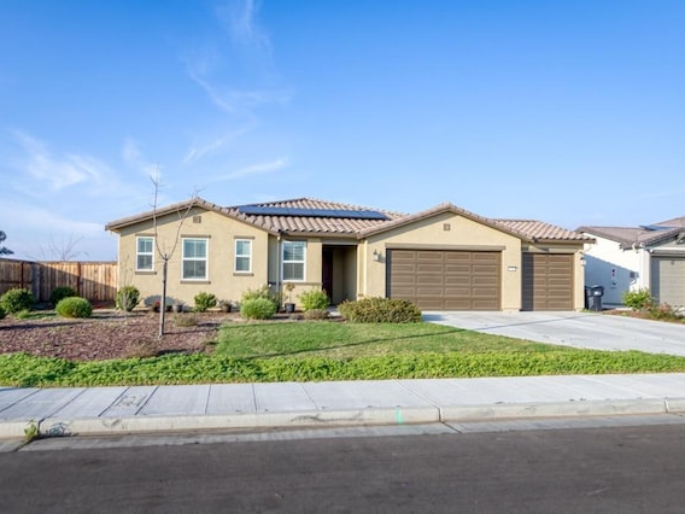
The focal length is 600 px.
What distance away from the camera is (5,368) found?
9991 millimetres

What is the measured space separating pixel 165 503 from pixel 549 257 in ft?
70.9

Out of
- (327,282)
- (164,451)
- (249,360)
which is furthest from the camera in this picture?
(327,282)

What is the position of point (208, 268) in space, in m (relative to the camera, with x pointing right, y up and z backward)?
(-4.77, -0.41, -21.27)

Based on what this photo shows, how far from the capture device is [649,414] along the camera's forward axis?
8.24 meters

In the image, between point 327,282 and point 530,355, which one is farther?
point 327,282

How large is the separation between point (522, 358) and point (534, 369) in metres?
0.81

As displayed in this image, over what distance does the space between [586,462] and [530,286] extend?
18.4 m

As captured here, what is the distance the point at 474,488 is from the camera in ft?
17.4

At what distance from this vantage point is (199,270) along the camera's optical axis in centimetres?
2127

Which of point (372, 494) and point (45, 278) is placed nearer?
point (372, 494)

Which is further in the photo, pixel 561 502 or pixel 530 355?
pixel 530 355

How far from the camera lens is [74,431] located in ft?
23.3

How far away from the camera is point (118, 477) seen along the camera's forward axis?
557cm

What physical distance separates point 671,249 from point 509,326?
42.4 feet

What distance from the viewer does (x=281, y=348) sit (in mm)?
12460

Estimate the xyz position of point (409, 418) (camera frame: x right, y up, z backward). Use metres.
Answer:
(0.87, -2.09, -7.73)

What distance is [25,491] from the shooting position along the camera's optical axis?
204 inches

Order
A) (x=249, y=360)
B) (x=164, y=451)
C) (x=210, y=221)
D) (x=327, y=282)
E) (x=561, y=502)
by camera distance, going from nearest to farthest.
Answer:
(x=561, y=502), (x=164, y=451), (x=249, y=360), (x=210, y=221), (x=327, y=282)

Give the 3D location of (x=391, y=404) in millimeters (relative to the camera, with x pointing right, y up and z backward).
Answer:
(663, -2003, -8076)

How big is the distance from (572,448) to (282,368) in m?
5.10

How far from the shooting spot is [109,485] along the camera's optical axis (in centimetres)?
535

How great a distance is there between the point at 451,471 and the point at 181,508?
8.30ft
